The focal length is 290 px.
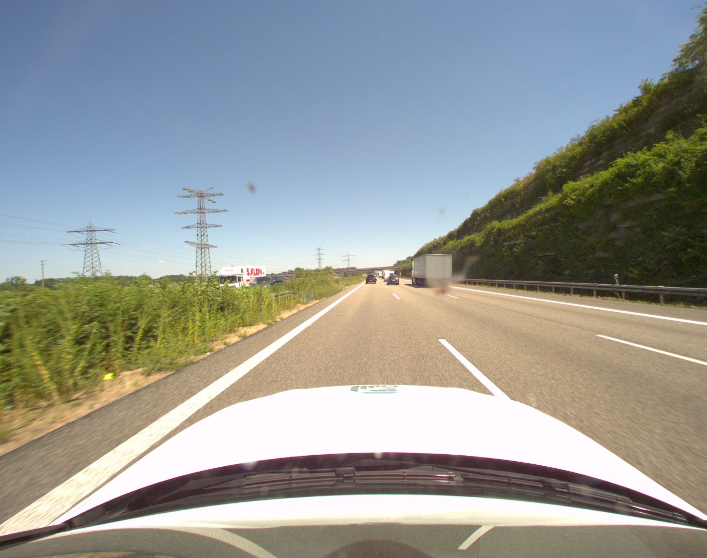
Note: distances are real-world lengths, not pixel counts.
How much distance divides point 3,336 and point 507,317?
11.2 m

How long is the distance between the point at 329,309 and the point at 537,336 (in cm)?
914

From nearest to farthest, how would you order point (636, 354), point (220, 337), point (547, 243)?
point (636, 354) < point (220, 337) < point (547, 243)

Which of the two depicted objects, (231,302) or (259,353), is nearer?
(259,353)

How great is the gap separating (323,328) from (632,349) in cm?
713

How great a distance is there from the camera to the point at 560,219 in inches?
971

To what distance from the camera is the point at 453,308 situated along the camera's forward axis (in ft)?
41.9

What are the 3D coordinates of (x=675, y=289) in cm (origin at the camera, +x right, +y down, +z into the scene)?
(1353, 45, 1160)

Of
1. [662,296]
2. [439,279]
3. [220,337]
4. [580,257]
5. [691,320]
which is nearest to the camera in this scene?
[220,337]

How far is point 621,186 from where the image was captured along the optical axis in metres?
17.8

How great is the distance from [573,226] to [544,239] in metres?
3.54

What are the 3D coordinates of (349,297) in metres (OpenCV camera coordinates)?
(-0.23, 1.30, 21.02)

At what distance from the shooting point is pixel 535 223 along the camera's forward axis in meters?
28.7

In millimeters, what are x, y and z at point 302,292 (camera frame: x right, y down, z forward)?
(-3054, 802, 18245)

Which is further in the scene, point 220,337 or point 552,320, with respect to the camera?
point 552,320

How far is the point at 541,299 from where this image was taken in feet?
52.7

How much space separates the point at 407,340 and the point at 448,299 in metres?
12.0

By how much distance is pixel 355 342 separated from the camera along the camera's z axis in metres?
6.73

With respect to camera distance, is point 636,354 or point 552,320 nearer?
point 636,354

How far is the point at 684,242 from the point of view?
13.8m

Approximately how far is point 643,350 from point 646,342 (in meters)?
0.74

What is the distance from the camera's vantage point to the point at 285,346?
662 centimetres

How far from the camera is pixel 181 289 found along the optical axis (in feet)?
25.9
